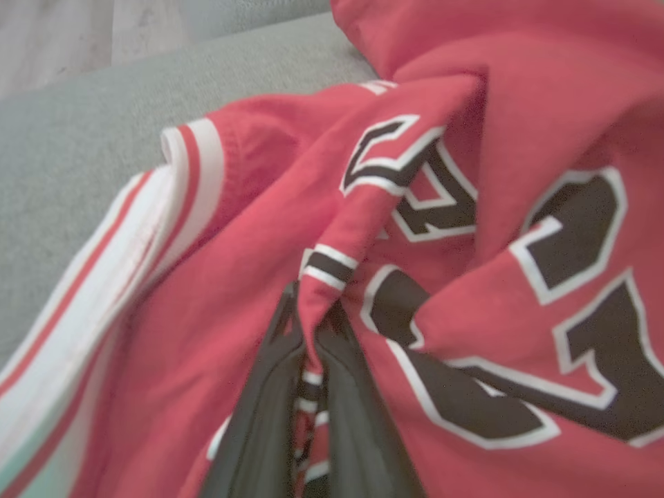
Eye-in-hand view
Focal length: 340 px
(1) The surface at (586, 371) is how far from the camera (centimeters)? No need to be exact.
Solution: 8 centimeters
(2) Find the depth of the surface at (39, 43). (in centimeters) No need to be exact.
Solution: 103 centimeters
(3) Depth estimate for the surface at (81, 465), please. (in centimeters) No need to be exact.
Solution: 7 centimeters
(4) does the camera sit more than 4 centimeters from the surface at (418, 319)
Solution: Yes
